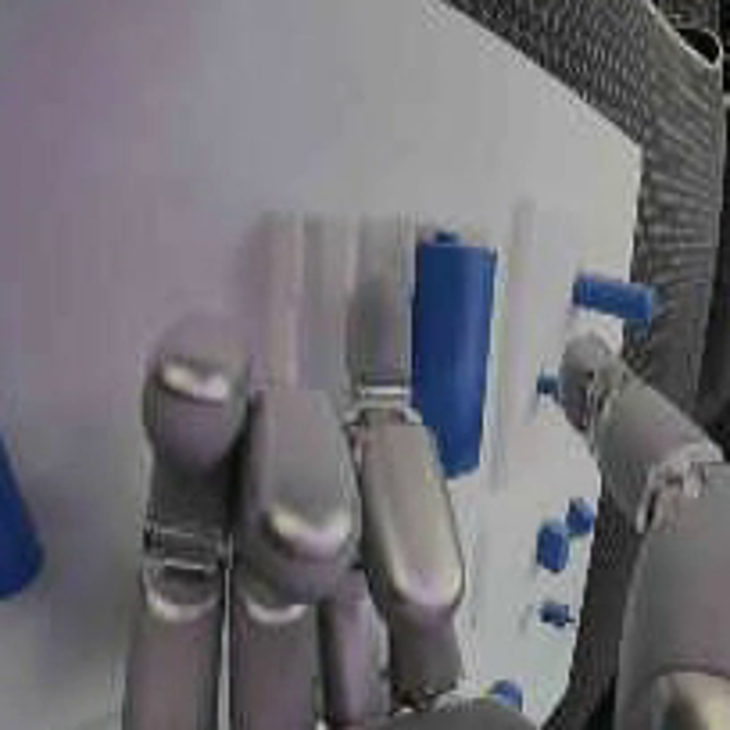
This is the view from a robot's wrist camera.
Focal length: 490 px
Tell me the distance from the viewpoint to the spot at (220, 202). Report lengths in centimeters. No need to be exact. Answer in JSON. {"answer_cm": 12}
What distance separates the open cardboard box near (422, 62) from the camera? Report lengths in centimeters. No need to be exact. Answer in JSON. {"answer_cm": null}
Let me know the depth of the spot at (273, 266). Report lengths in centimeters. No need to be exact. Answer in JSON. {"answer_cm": 13}
